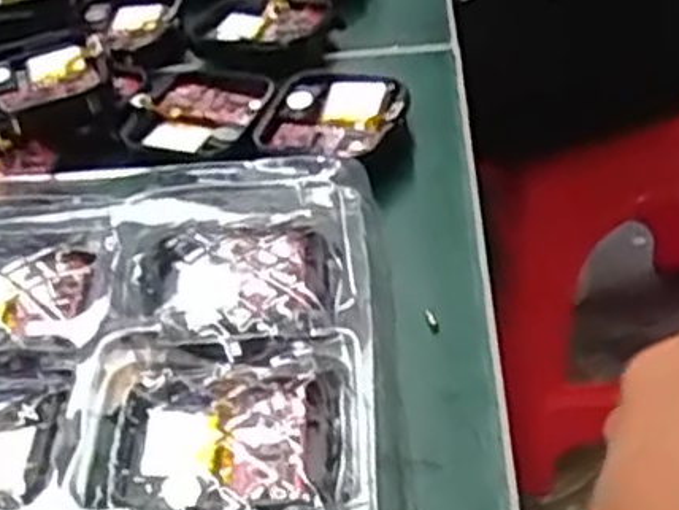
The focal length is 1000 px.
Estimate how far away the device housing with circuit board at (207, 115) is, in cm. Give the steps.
Endpoints: (129, 107), (256, 123)
Actual size: about 3.7 cm
Apparent size = sqrt((256 - 129)^2 + (123 - 107)^2) = 128 px
Depth = focal length * actual size / apparent size = 1000 * 3.7 / 128 = 28.9 cm
